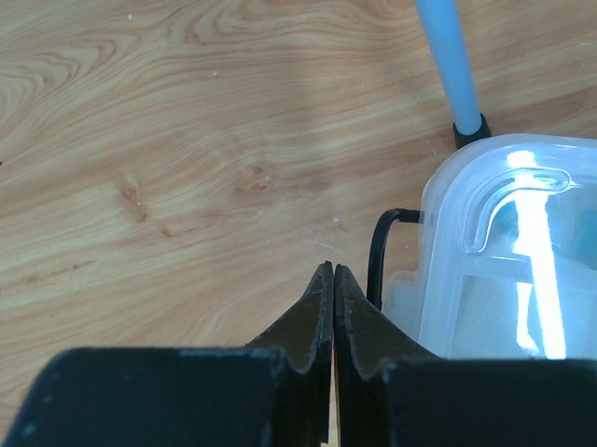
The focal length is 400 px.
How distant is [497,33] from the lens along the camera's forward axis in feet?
0.71

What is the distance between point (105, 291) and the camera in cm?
30.0

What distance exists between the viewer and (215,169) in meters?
0.27

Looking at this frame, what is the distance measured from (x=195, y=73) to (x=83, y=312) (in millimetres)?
189

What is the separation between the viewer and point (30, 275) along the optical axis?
0.31m

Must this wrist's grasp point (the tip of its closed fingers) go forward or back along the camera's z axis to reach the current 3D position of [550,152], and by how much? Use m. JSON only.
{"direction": "back", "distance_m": 0.042}

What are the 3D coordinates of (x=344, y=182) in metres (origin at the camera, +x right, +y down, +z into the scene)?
(0.029, -0.026, 0.248)

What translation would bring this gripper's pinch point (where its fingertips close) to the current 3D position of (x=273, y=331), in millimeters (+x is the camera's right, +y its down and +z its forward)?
(-20, 4, -61)

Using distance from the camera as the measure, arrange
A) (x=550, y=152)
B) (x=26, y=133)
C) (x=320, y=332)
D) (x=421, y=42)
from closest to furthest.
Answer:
(x=320, y=332), (x=550, y=152), (x=421, y=42), (x=26, y=133)

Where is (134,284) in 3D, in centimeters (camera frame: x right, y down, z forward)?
(-11.3, 4.3, 29.4)

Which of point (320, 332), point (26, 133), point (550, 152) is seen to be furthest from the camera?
point (26, 133)

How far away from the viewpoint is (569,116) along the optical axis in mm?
212

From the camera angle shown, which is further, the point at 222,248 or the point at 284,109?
the point at 222,248

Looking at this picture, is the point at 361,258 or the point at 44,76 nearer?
the point at 361,258

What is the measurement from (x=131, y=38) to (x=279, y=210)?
14.5 cm

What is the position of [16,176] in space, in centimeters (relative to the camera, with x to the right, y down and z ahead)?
(-19.8, -3.3, 30.4)

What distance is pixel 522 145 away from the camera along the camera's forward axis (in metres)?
0.11

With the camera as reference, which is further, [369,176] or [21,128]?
[21,128]

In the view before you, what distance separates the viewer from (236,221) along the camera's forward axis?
0.883ft

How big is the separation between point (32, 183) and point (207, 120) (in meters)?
0.14

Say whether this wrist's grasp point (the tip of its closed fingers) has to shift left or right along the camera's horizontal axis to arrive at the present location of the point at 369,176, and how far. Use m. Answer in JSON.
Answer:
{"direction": "right", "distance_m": 0.030}

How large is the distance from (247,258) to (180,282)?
5.2 cm

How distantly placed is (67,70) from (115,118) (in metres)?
0.04

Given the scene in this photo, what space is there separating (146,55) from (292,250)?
0.16 m

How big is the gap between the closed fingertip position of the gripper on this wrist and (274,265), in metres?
0.12

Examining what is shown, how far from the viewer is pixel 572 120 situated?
21.2 centimetres

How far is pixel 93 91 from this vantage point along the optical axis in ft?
0.92
